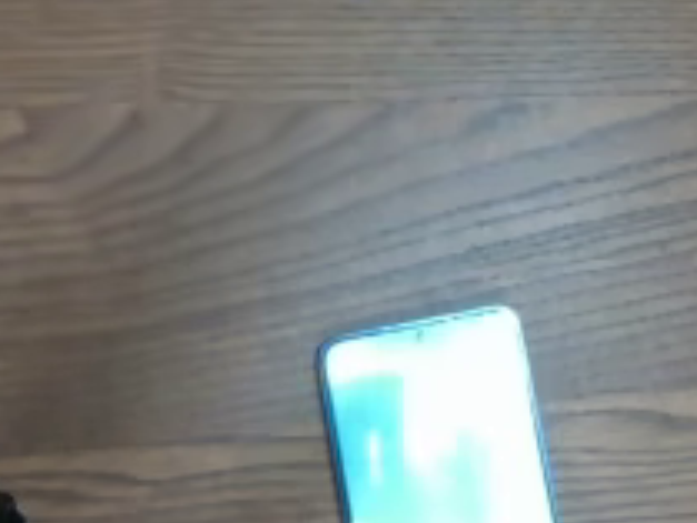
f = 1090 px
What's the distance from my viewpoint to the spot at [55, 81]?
~0.423 m
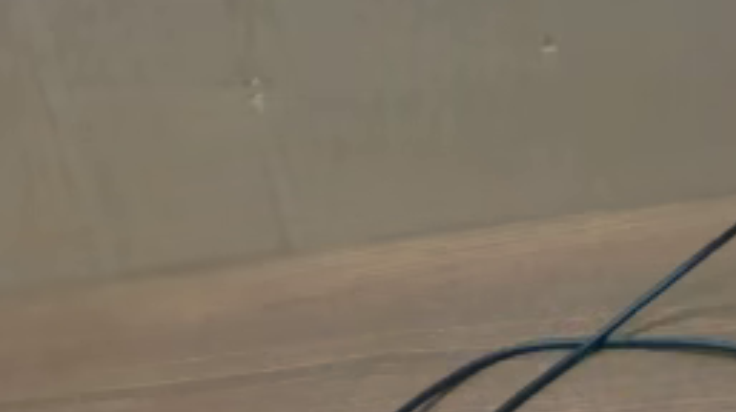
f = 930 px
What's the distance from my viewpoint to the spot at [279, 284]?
~0.612 m
